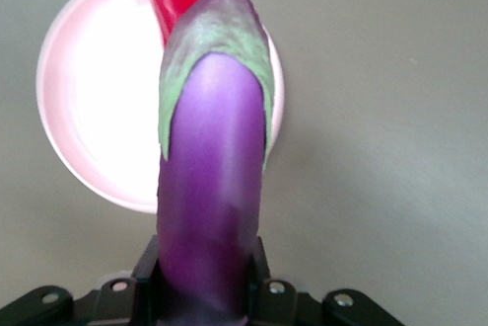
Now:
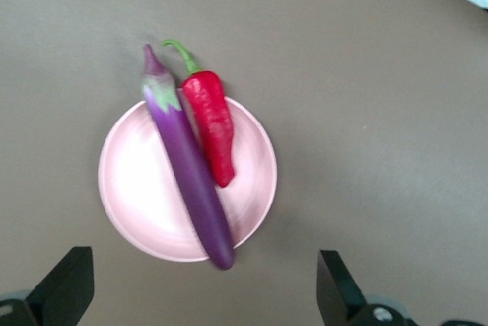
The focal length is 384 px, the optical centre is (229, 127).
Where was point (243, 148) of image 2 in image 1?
hidden
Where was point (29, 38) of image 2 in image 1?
out of view
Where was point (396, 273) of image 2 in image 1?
[434, 270]
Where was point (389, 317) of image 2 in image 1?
on the gripper
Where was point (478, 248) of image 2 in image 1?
out of view
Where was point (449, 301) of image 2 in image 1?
out of view
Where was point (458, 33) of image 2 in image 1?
out of view
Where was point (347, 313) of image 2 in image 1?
on the gripper
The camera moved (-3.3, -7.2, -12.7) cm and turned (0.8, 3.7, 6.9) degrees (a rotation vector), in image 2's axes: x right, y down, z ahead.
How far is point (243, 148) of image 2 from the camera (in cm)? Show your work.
Match in image 1: hidden, so can't triangulate
Estimated depth ≈ 45.0 cm
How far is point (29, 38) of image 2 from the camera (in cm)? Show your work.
Match in image 1: out of view, so can't triangulate
Estimated depth ≈ 43.2 cm
